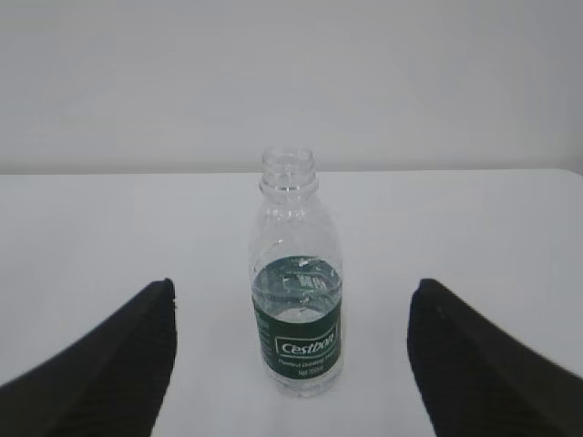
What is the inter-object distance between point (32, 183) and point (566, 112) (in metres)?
0.66

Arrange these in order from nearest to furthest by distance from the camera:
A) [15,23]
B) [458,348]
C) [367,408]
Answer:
[458,348] → [367,408] → [15,23]

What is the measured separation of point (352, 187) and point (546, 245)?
20.8 centimetres

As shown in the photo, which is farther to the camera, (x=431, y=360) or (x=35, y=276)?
(x=35, y=276)

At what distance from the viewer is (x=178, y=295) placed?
0.41 m

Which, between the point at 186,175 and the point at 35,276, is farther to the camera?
the point at 186,175

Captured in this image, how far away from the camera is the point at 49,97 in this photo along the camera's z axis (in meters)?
0.55

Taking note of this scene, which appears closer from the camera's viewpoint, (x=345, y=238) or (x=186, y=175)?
(x=345, y=238)

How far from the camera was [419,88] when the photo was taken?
50.8 centimetres

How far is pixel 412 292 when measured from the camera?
38.7cm

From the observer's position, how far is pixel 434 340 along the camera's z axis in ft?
0.34

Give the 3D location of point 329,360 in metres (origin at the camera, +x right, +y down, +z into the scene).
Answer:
(0.024, 0.105, 0.299)

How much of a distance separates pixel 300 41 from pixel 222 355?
33.2cm

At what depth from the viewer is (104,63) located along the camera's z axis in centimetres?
52.1

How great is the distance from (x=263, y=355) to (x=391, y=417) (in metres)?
0.09

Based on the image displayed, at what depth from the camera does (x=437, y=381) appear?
0.336 ft

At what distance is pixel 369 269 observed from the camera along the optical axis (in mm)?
414

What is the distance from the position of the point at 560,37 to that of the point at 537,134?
110 mm

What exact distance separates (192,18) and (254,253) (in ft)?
1.06

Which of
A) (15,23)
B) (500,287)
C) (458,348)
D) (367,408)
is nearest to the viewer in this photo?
(458,348)

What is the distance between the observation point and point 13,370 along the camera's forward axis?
0.35 meters

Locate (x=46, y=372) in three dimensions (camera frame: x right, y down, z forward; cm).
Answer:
(-4.3, 3.0, 7.9)

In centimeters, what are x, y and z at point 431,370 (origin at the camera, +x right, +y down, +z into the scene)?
(3.2, 4.0, 10.6)
